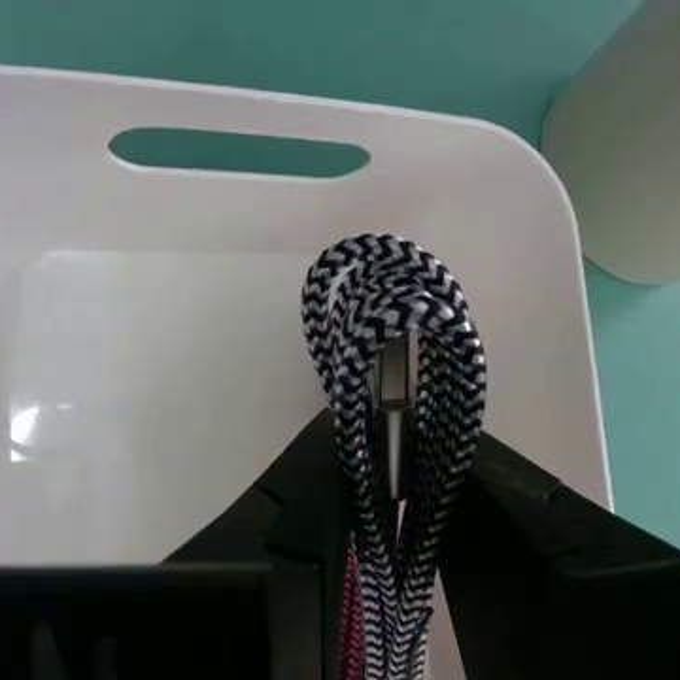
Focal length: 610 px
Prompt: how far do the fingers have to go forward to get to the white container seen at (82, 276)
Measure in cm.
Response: The white container seen at (82, 276): 7.7 centimetres.

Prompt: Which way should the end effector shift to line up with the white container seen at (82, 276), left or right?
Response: Going by the photo, left.

